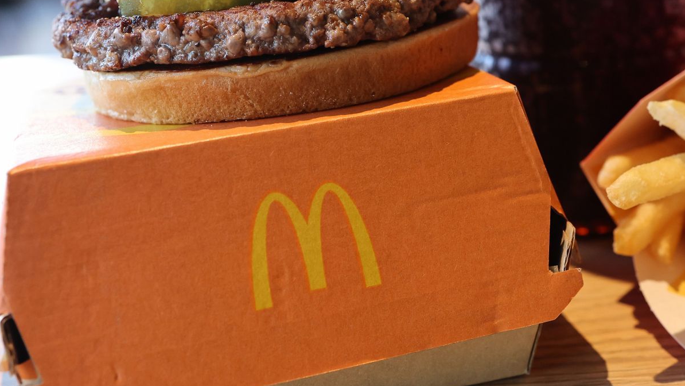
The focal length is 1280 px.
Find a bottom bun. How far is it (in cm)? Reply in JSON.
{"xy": [289, 78], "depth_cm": 29.8}
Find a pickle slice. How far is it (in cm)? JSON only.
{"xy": [194, 2], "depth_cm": 30.2}
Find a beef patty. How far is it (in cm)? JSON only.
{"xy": [252, 25], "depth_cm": 29.4}
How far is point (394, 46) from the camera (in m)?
0.308
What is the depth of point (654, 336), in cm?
32.7
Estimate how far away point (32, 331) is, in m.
0.266
